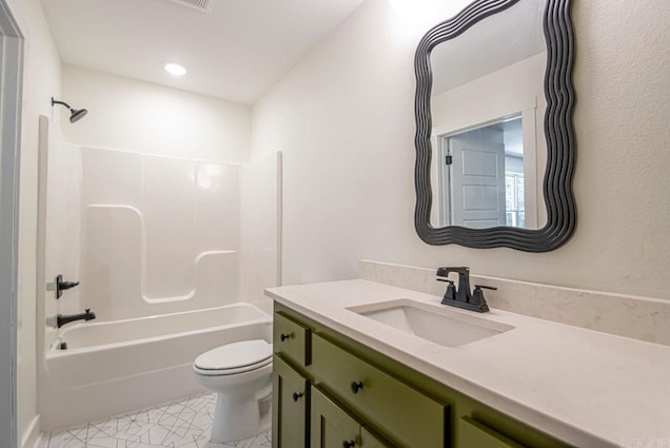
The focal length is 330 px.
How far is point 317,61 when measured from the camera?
7.33ft

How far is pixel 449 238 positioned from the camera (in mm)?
1317

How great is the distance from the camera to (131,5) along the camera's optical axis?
6.11 ft

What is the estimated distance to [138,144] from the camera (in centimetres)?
287

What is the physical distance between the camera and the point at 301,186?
2.40 metres

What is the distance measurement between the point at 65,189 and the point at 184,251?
3.36 ft

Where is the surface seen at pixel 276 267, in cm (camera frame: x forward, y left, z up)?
(264, 47, -35)

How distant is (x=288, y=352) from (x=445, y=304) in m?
0.65

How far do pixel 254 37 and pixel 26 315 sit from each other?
6.73ft

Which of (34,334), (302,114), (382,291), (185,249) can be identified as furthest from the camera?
(185,249)

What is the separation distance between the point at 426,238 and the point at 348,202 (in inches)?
24.8

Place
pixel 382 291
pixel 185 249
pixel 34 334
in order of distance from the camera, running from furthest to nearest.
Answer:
pixel 185 249, pixel 34 334, pixel 382 291

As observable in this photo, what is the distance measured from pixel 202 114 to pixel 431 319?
293 centimetres

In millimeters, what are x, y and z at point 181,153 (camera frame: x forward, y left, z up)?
(3076, 1447, 668)

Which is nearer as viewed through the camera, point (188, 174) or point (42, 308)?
point (42, 308)

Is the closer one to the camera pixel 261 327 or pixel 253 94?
pixel 261 327

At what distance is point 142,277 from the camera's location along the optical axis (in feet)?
9.26

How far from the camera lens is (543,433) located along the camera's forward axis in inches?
20.2

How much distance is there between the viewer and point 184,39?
7.18 ft

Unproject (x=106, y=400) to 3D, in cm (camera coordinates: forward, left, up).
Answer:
(204, 143, -110)

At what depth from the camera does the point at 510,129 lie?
1123 mm

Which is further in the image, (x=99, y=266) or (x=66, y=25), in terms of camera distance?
(x=99, y=266)

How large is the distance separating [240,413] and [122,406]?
0.85 meters
